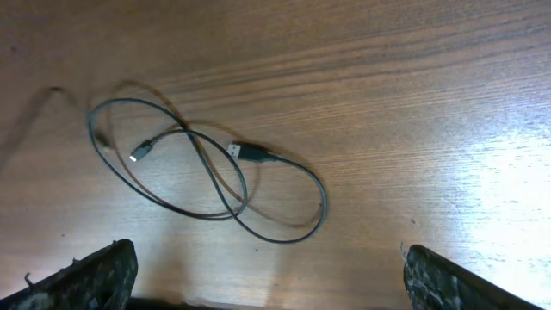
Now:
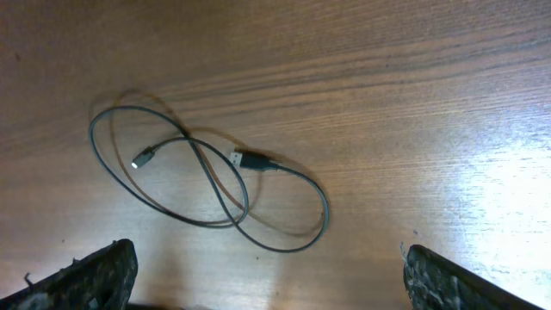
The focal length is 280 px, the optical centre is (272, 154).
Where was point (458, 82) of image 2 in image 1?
[455, 71]
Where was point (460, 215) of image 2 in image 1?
[456, 204]
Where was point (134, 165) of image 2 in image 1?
[133, 158]
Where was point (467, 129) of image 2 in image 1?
[463, 118]
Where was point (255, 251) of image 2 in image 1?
[254, 243]
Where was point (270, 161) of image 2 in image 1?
[268, 152]
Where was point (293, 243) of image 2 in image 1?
[292, 234]
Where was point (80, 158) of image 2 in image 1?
[78, 151]
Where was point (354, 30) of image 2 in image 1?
[351, 19]
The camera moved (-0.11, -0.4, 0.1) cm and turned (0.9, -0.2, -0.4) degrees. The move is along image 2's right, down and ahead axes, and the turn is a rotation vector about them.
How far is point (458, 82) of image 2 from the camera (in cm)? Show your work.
Same point in image 1: (455, 71)
Lens distortion: small
Corrected for the turn = (455, 71) rotated by (-0.9, 0.2, 0.4) degrees = (456, 77)
Parallax in y = 77 - 82 = -5 px, too small to triangulate
Depth by eye ≈ 20.1 cm
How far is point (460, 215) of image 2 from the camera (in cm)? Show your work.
Same point in image 1: (456, 204)
Lens distortion: small
Corrected for the turn = (456, 204) rotated by (-0.9, 0.2, 0.4) degrees = (458, 210)
Parallax in y = 210 - 215 = -5 px, too small to triangulate
Depth by eye ≈ 24.7 cm
